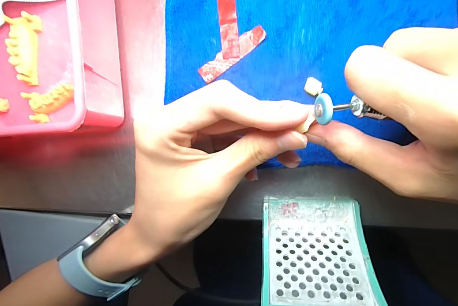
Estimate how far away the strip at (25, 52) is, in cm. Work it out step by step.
Opposite edges: (24, 10), (28, 84)
Real size ~ 6.3 cm
Size in pixels = sqrt((28 - 24)**2 + (84 - 10)**2) = 74 px
Focal length ~ 250 px
Distance from the camera = focal length * real size / size in pixels = 250 * 6.3 / 74 = 21.3 cm
